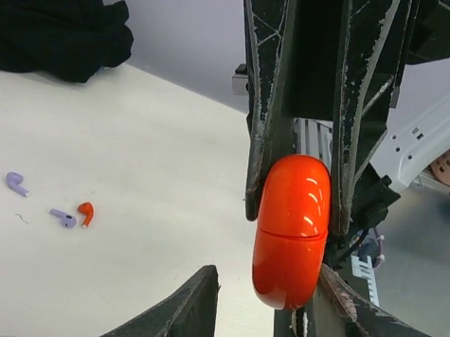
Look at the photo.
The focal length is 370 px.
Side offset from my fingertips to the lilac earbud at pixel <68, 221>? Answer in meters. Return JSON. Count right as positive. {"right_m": -0.220}
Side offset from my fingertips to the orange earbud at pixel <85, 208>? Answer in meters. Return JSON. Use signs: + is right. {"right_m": -0.211}
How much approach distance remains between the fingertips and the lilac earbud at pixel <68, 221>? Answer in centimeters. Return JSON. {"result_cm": 18.4}
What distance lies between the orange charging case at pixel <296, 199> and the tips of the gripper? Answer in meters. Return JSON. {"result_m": 0.057}
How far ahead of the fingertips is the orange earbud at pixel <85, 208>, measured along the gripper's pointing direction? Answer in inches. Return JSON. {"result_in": 8.2}
